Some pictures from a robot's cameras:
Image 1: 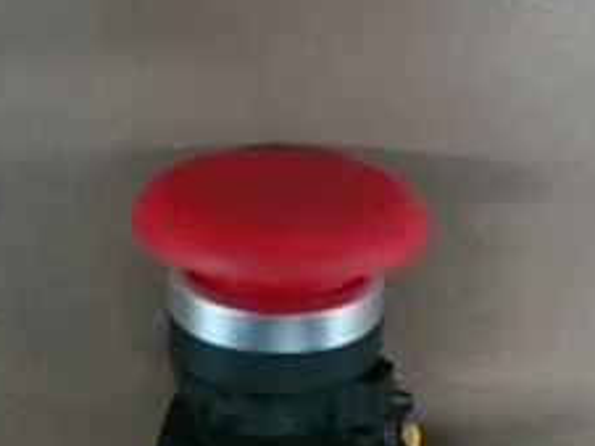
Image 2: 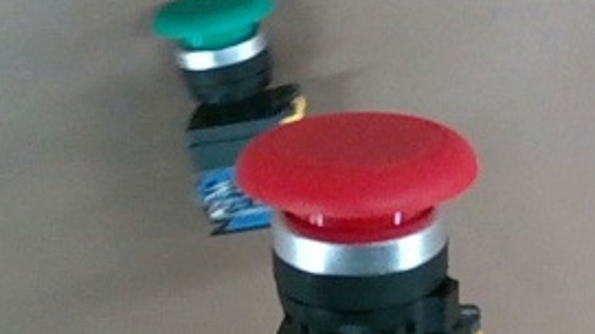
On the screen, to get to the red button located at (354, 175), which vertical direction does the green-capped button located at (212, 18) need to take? Down
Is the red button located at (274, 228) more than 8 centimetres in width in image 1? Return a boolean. False
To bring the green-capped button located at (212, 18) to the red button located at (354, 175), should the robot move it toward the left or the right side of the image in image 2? Right
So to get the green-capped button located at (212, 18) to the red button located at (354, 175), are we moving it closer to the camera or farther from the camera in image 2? Closer
